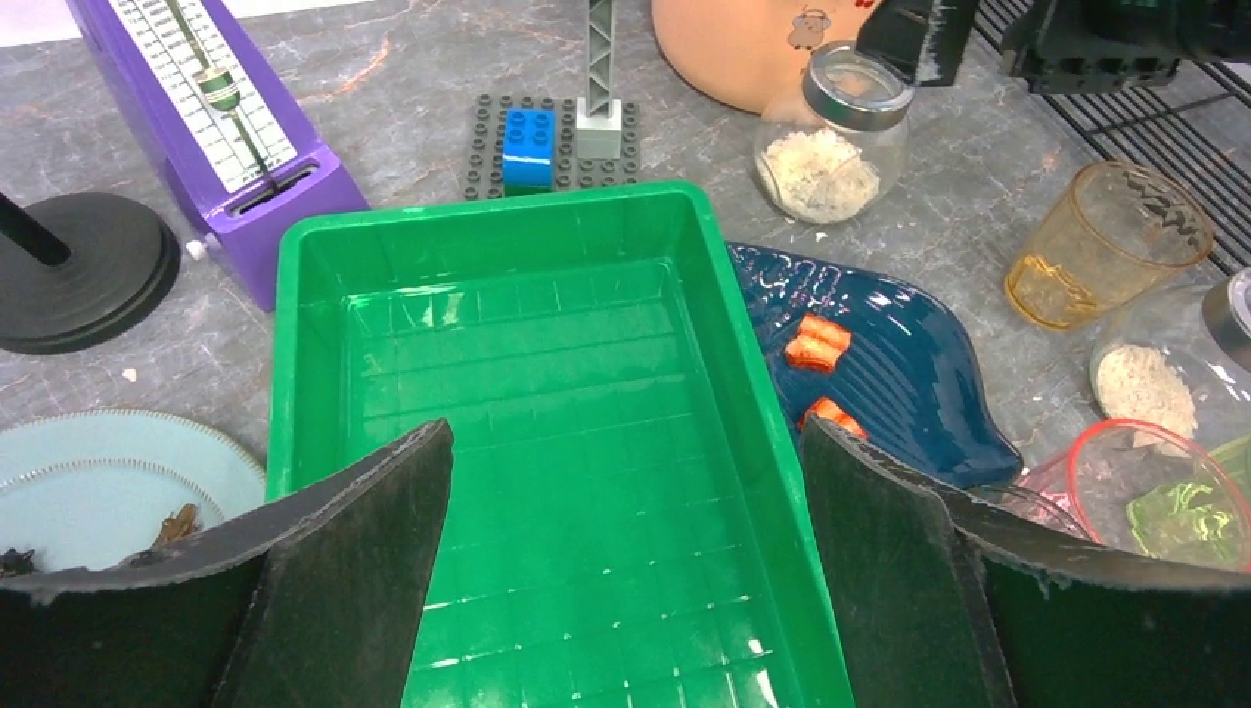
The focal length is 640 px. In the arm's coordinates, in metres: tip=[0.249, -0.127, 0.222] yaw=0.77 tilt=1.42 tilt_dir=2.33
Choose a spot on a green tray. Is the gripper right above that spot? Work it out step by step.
Green tray: at (531, 317)
Where the gripper would land: (600, 602)
Gap right in the image ≈ -0.048 m
Gap up in the image ≈ 0.170 m
Image right, in the arm's axes = (cos(yaw), sin(yaw)) = (cos(0.77), sin(0.77)) = (0.718, 0.696)
Image up, in the arm's axes = (-sin(yaw), cos(yaw)) = (-0.696, 0.718)
Move = gap right × image right + gap up × image up = -0.048 × (0.718, 0.696) + 0.170 × (-0.696, 0.718) = (-0.153, 0.089) m
New position = tip + move = (0.249, -0.127) + (-0.153, 0.089) = (0.096, -0.038) m
Length of the move = √((-0.153)² + 0.089²) = 0.177 m
Lined up (within 0.02 m)? 0.177 ≥ 0.02, so no
